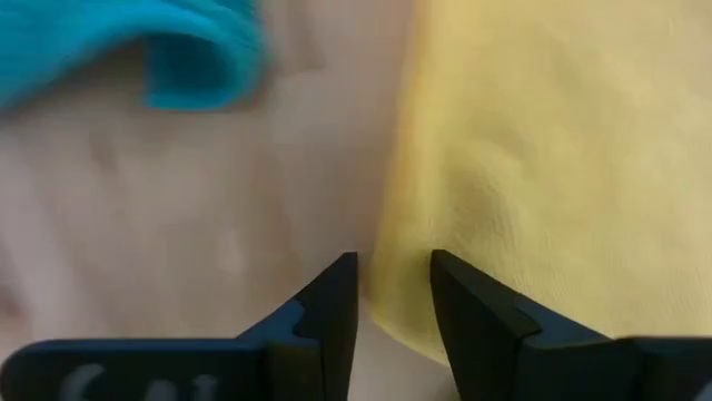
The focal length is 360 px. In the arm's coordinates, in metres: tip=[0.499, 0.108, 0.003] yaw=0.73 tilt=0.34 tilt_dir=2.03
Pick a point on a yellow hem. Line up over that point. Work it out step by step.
Yellow hem: pixel (392, 295)
Spot straight below the gripper: (392, 267)
Error right in the picture ≈ -0.001 m
Error up in the picture ≈ -0.007 m
Picture right, in the arm's axes = (cos(yaw), sin(yaw)) = (cos(0.73), sin(0.73)) = (0.745, 0.667)
Picture up, in the arm's axes = (-sin(yaw), cos(yaw)) = (-0.667, 0.745)
Move = error right × picture right + error up × picture up = -0.001 × (0.745, 0.667) + (-0.007) × (-0.667, 0.745) = (0.004, -0.006) m
New position = tip + move = (0.499, 0.108) + (0.004, -0.006) = (0.503, 0.102) m
Distance to move = √(0.004² + (-0.006)²) = 0.007 m
Lined up before the move (within 0.02 m)? 0.007 < 0.02, so yes
